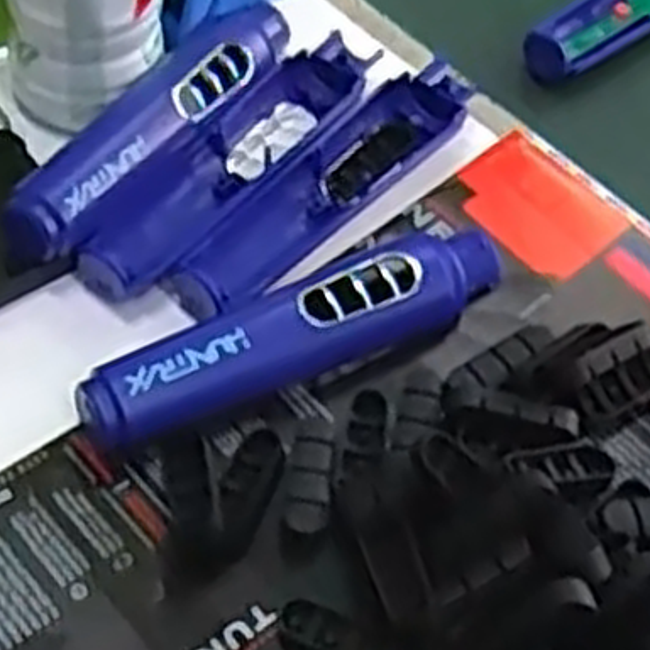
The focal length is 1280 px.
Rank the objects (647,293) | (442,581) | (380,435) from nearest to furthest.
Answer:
(442,581)
(380,435)
(647,293)

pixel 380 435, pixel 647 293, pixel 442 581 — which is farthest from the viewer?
pixel 647 293

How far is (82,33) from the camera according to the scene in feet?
1.64

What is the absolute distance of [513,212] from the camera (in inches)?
21.15

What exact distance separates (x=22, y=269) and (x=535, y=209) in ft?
0.69

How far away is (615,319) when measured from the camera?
0.50 meters

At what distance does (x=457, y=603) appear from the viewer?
412mm

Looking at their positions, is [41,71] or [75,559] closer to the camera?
[75,559]

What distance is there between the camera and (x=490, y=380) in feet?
1.56

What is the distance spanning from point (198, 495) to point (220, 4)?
0.783ft

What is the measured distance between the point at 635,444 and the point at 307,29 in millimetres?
261

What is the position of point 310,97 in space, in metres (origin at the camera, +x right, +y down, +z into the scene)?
(-0.006, -0.101, 0.563)

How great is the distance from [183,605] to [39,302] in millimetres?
134

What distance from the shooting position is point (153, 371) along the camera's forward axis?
17.50 inches

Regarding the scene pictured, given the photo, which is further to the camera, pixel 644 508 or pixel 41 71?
pixel 41 71

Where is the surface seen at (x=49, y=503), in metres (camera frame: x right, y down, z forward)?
(-0.094, 0.061, 0.441)

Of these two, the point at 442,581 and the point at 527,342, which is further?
the point at 527,342

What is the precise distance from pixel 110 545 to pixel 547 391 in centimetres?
16.4

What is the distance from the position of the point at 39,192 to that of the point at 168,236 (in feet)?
0.18

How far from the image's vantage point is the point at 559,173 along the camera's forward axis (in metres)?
0.55

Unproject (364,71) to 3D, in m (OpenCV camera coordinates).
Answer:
(0.018, -0.112, 0.563)

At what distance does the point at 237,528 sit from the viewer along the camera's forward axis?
0.44 m

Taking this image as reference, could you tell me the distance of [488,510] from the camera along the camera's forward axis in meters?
0.43
